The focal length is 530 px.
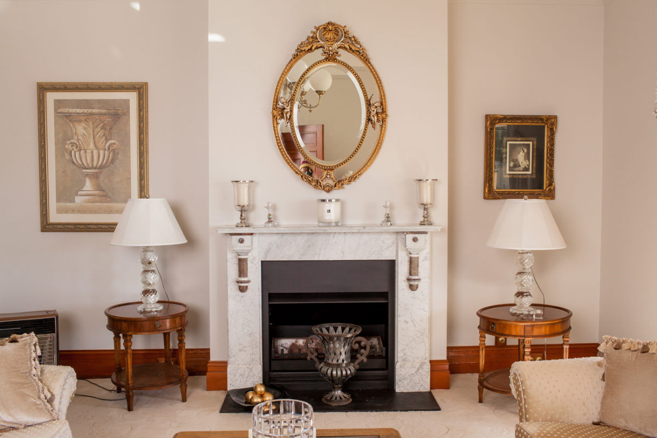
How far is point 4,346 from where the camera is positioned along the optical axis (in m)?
2.43

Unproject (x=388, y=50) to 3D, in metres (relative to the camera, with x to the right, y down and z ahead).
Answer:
(0.42, -1.17, 3.70)

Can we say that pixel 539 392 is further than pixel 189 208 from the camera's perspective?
No

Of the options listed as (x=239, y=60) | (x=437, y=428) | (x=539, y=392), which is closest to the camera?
(x=539, y=392)

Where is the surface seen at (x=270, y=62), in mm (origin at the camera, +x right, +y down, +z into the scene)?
(-400, -1086, 3682)

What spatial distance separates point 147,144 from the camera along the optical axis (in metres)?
4.04

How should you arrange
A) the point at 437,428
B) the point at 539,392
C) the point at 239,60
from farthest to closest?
1. the point at 239,60
2. the point at 437,428
3. the point at 539,392

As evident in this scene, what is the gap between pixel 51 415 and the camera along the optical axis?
7.75ft

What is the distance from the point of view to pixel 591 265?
13.6 feet

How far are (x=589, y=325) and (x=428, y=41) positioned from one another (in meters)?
2.51

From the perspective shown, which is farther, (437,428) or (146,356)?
(146,356)

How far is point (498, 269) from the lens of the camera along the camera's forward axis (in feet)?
13.6

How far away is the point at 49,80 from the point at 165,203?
1.40m

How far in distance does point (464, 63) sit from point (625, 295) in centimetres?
207

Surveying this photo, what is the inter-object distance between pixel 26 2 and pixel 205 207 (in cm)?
199

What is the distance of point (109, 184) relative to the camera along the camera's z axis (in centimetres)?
404

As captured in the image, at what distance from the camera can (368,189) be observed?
3.74m

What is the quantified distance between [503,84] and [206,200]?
245 centimetres

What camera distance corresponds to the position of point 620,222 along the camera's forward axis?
3.85 meters

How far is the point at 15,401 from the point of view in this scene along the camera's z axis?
2307mm

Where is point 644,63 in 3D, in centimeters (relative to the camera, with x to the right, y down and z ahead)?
(211, -104, 355)

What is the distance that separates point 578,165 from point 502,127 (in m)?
0.67

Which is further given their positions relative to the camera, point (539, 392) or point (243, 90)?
point (243, 90)
